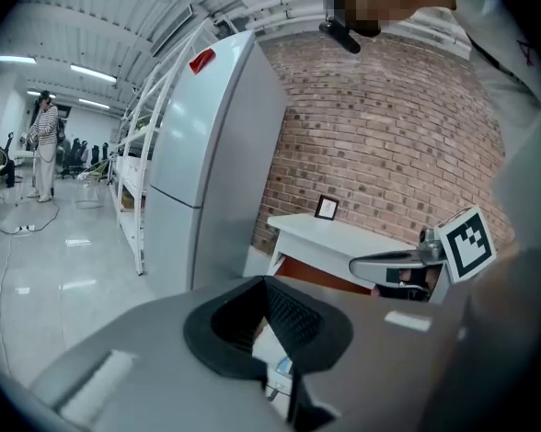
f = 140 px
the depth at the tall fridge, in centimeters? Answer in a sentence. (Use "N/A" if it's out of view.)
The tall fridge lies at roughly 47.3 centimetres from the camera.
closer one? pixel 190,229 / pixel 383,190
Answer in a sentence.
Of pixel 190,229 and pixel 383,190, the lower depth value goes to pixel 190,229.
